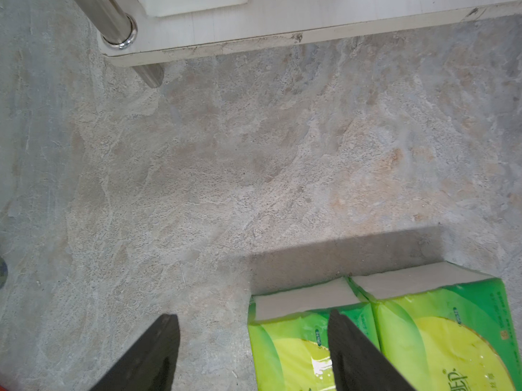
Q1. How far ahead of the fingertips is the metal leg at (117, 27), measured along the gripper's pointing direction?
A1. About 6.0 in.

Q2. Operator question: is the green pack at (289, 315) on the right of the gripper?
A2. Yes.

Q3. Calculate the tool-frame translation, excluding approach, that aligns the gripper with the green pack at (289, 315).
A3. Right: 1.0 in / down: 3.0 in.

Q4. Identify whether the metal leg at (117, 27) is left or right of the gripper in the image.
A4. Left.

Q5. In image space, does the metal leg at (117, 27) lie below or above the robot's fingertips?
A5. Above.

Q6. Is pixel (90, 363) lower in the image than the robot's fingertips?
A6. Yes.

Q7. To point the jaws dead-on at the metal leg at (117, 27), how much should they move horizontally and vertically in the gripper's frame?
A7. Left: 4.1 in / up: 4.2 in.

